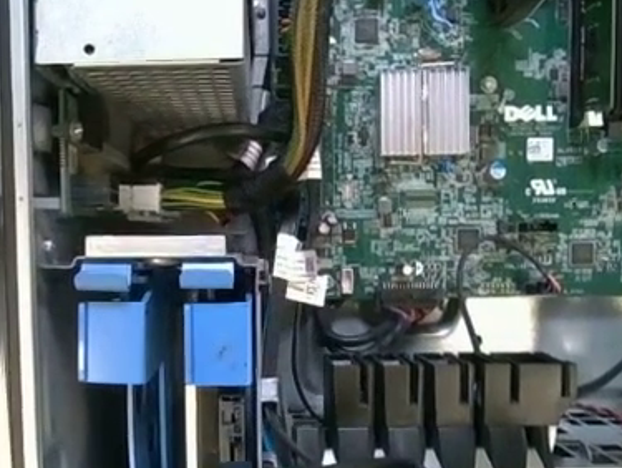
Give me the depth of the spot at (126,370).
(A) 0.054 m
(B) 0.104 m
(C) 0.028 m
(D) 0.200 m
(D)
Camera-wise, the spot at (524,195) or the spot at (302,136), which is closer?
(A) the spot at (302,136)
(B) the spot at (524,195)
(A)
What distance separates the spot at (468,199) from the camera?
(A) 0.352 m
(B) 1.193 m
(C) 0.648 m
(A)
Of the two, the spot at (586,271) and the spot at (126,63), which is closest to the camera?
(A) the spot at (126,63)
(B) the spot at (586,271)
(A)
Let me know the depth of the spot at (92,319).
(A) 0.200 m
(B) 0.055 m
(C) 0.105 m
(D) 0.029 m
(A)
